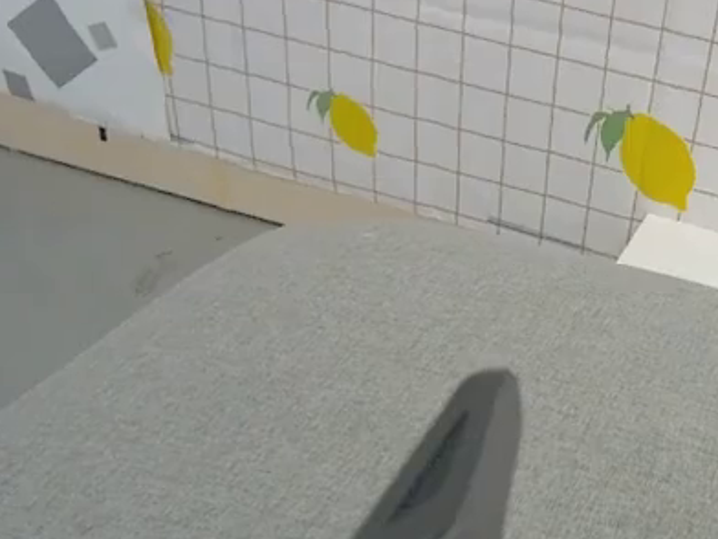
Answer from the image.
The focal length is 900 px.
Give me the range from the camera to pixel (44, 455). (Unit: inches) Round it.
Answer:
13 in
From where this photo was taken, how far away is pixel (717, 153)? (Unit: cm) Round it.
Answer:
83 cm
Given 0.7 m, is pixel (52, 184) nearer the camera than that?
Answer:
no
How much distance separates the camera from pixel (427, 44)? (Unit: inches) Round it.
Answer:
37 in
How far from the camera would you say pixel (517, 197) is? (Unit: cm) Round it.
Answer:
97 cm
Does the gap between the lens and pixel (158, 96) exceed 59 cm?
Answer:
yes
